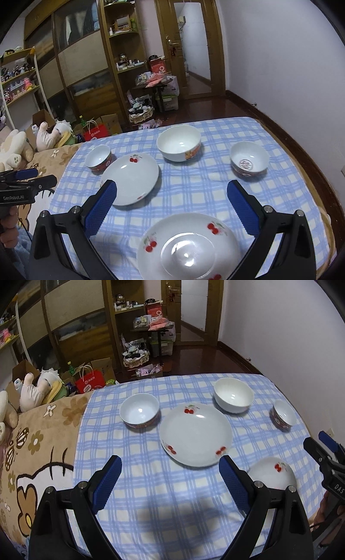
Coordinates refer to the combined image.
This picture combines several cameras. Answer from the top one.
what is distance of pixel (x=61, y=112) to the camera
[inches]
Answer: 54.1 in
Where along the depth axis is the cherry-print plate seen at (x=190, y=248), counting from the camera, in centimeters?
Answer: 19.0 cm
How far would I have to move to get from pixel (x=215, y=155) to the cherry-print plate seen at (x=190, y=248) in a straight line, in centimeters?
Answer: 25.6 cm
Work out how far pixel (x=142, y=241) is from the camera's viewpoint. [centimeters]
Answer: 19.1 cm
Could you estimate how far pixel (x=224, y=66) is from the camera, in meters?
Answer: 1.667 m
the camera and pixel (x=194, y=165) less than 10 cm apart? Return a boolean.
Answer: false
